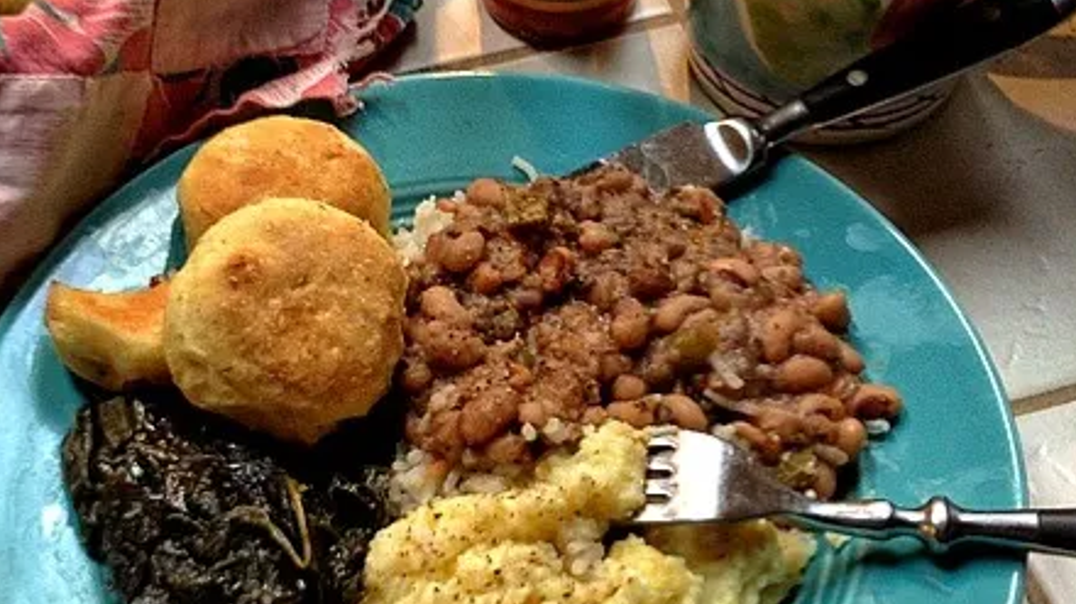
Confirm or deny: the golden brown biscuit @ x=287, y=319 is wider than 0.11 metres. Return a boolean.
false
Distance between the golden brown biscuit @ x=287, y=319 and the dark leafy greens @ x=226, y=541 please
0.057 metres
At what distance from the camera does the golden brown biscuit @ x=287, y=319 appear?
0.614 metres
